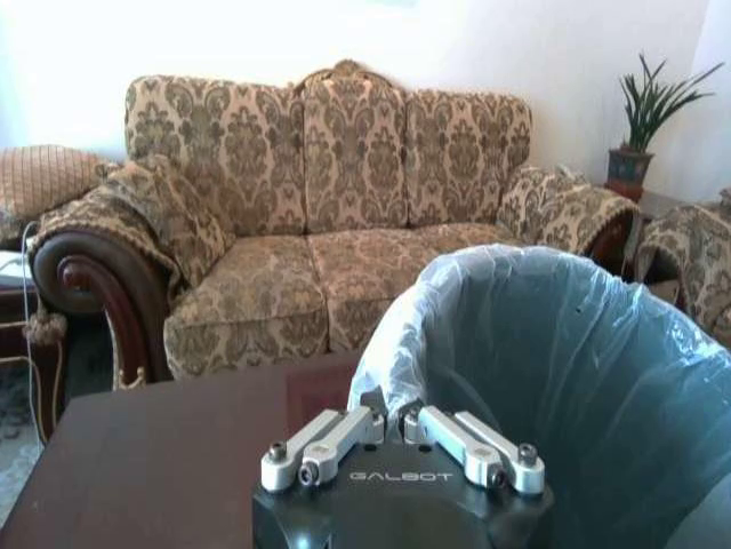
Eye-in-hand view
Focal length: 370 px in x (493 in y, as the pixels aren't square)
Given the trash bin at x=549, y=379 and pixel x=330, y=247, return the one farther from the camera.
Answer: pixel x=330, y=247
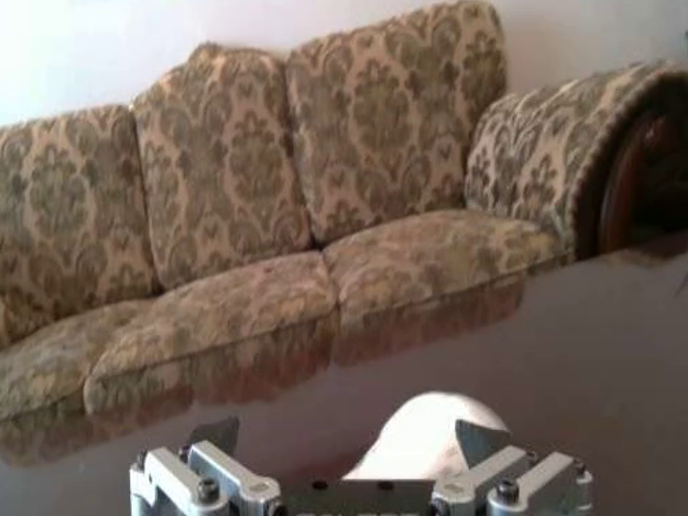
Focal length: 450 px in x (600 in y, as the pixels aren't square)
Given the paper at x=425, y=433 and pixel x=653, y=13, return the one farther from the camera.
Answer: pixel x=653, y=13
